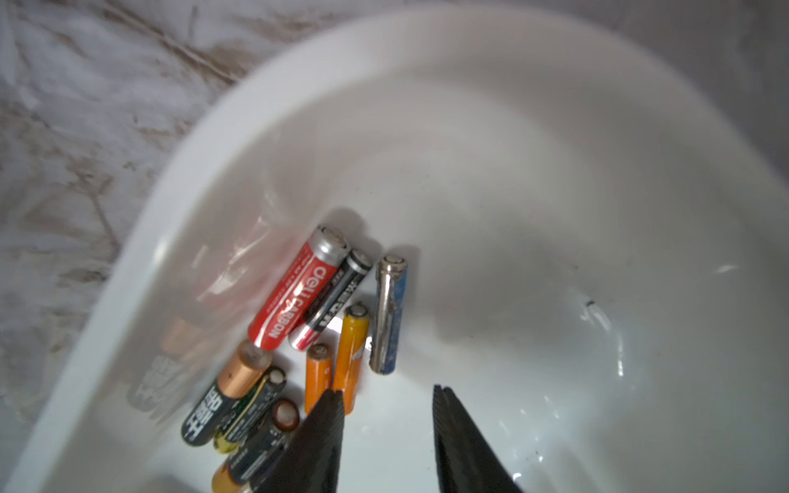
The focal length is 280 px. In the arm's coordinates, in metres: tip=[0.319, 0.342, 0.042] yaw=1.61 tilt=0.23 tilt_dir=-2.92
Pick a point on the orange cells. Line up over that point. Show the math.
Orange cells: pixel (352, 354)
Spot straight below the gripper: (392, 370)
Gap right in the image ≈ -0.016 m
Gap up in the image ≈ 0.007 m
Image right, in the arm's axes = (cos(yaw), sin(yaw)) = (cos(1.61), sin(1.61)) = (-0.039, 0.999)
Image up, in the arm's axes = (-sin(yaw), cos(yaw)) = (-0.999, -0.039)
Move = gap right · image right + gap up · image up = -0.016 · (-0.039, 0.999) + 0.007 · (-0.999, -0.039) = (-0.006, -0.016) m
Goal = tip + move = (0.319, 0.342) + (-0.006, -0.016) = (0.313, 0.326) m
Distance to move = √((-0.006)² + (-0.016)²) = 0.017 m
Lined up to begin with (within 0.02 m)? 0.017 < 0.02, so yes
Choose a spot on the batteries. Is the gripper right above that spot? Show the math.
Batteries: pixel (320, 357)
Spot straight below the gripper: (392, 370)
Gap right in the image ≈ -0.029 m
Gap up in the image ≈ 0.005 m
Image right, in the arm's axes = (cos(yaw), sin(yaw)) = (cos(1.61), sin(1.61)) = (-0.039, 0.999)
Image up, in the arm's axes = (-sin(yaw), cos(yaw)) = (-0.999, -0.039)
Move = gap right · image right + gap up · image up = -0.029 · (-0.039, 0.999) + 0.005 · (-0.999, -0.039) = (-0.004, -0.029) m
Goal = tip + move = (0.319, 0.342) + (-0.004, -0.029) = (0.315, 0.313) m
Distance to move = √((-0.004)² + (-0.029)²) = 0.029 m
Lined up (within 0.02 m)? 0.029 ≥ 0.02, so no
